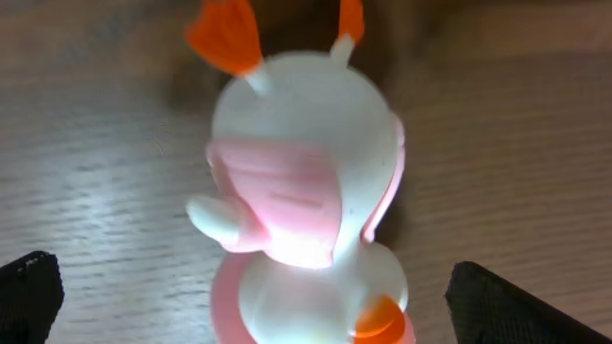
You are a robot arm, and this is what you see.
The gap from the gripper tips to the white-and-pink toy at (307, 147) is around 0.04 meters.
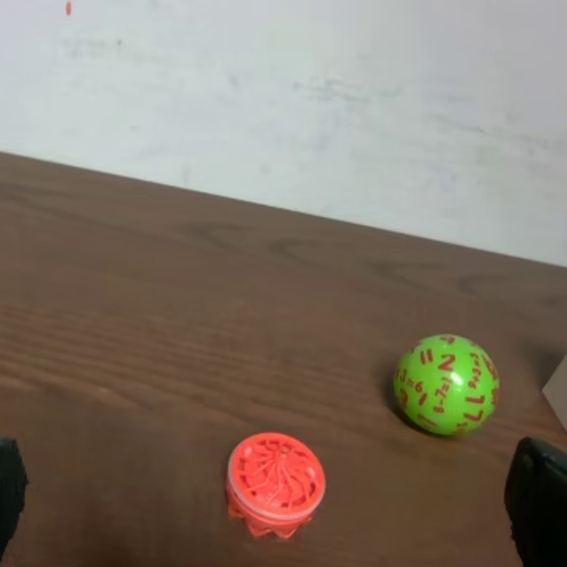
The gap from the gripper tips to the green numbered ball at (448, 375) is around 0.25 meters.
